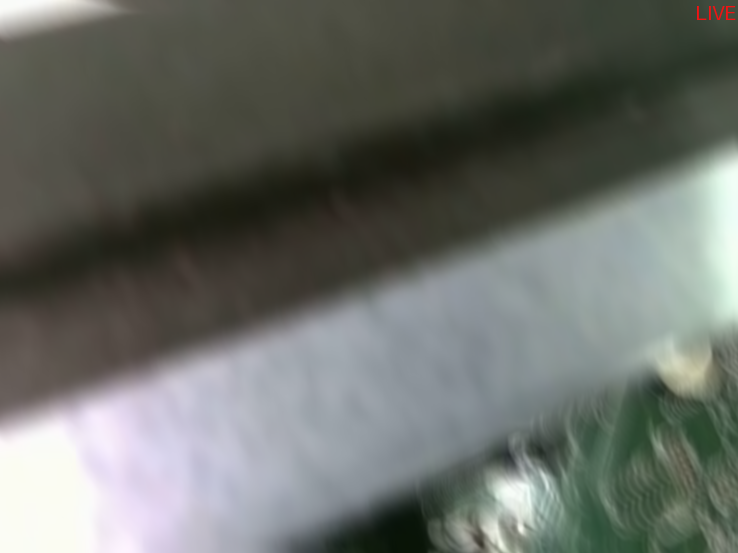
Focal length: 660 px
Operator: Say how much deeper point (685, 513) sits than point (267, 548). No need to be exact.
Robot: That's about 3in.
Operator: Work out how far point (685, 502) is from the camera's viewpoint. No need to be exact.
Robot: Point (685, 502) sits about 7in away.
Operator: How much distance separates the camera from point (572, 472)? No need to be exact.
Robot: Depth: 7in.
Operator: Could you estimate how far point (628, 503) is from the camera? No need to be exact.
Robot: About 7in from the camera.
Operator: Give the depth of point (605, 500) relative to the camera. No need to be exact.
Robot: Somewhere near 7in.
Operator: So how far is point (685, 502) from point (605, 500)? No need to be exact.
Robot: The distance is about 1in.
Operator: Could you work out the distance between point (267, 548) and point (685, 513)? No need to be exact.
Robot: About 5in, straight-line.
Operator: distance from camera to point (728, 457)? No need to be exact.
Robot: Estimated at 8in.
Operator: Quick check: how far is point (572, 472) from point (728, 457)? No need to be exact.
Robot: roughly 2in
